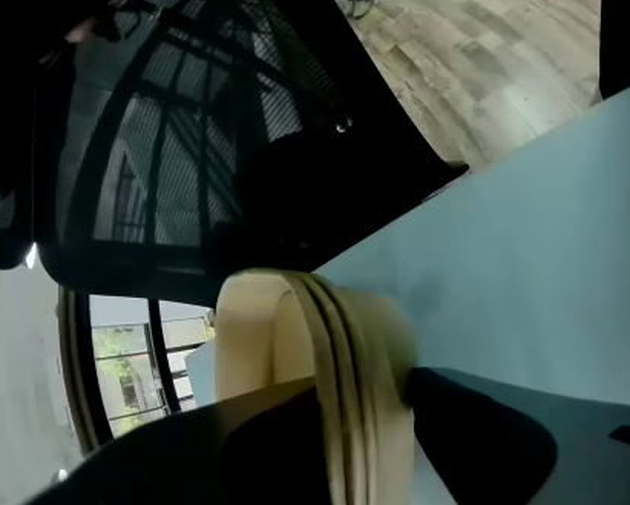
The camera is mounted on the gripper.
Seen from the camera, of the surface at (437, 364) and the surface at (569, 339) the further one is the surface at (437, 364).
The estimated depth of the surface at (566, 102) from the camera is 50.3 cm.
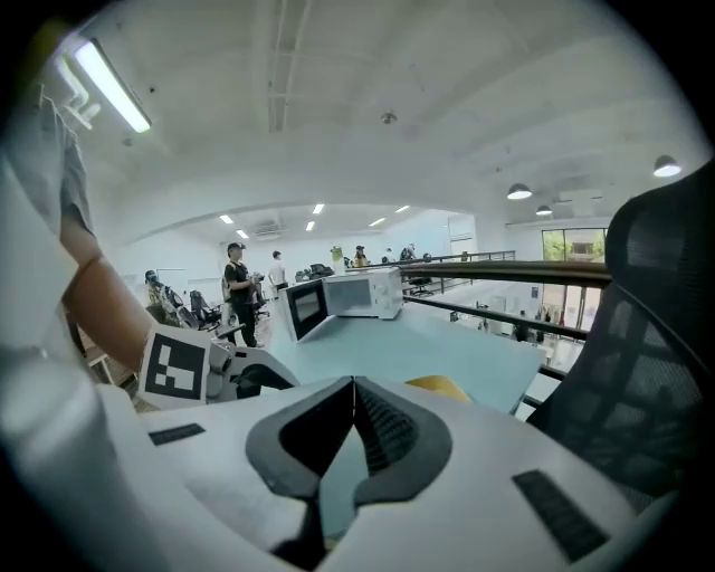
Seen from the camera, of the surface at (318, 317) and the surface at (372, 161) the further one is the surface at (372, 161).
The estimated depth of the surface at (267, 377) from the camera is 20.0 cm.
